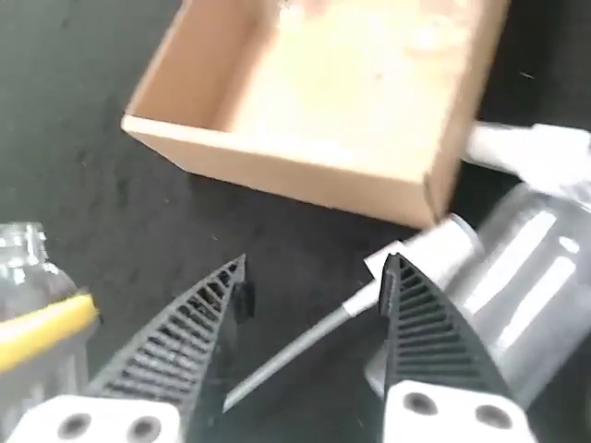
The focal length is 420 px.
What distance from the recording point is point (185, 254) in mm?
235

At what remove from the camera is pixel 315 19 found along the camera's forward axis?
25.2cm

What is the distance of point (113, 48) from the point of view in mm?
365

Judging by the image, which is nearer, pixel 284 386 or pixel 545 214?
pixel 545 214

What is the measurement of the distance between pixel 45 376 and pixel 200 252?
105 mm

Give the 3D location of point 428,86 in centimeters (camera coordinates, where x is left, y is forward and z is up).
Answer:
(-6.6, 20.1, 6.2)

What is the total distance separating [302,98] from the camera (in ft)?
0.774

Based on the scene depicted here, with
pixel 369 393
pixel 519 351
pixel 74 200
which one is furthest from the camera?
pixel 74 200

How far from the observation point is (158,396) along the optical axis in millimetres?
84

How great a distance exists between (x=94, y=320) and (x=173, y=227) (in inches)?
4.13

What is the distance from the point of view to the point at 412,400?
0.259 ft

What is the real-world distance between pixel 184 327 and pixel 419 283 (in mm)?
61

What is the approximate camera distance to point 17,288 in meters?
0.147

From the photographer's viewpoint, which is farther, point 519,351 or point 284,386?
point 284,386

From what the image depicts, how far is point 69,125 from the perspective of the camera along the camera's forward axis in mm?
349

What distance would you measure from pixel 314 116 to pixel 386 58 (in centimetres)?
4.7

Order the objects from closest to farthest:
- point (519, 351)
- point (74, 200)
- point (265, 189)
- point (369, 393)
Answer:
point (519, 351), point (369, 393), point (265, 189), point (74, 200)

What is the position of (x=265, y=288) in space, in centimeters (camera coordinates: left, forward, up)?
(1.2, 20.3, -3.5)

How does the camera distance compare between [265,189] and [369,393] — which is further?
[265,189]

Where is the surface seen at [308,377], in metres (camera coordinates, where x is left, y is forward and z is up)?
(-0.008, 0.178, -0.069)

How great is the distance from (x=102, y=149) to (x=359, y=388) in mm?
253

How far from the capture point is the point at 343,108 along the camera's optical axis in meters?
0.220

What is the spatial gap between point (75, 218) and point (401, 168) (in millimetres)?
246
